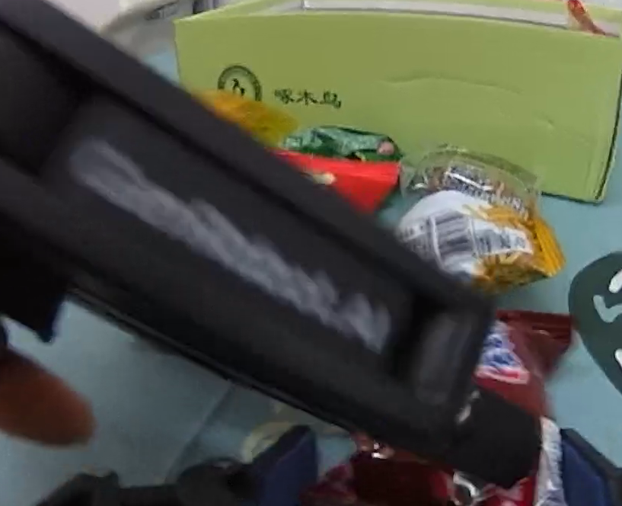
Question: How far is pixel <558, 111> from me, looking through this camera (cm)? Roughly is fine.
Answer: 26 cm

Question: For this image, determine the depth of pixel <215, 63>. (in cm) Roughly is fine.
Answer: 36 cm

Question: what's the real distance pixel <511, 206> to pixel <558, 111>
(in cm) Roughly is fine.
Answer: 7 cm

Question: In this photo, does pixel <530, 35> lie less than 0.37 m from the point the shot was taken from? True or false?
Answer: True

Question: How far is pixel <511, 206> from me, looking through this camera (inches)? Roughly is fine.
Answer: 9 in

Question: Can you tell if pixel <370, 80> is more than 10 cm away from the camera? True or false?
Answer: True

